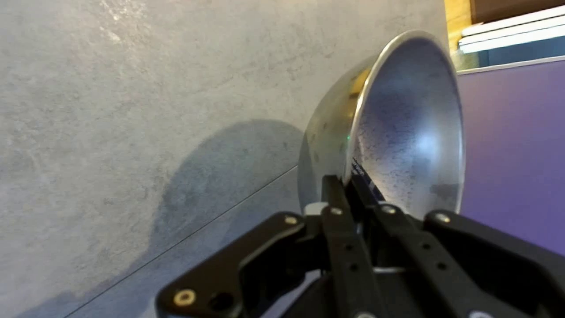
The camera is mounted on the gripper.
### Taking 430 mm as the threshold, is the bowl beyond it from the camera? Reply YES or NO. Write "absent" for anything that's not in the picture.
NO

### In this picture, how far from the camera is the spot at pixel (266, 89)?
301 mm

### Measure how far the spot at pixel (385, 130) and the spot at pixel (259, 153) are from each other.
113 mm

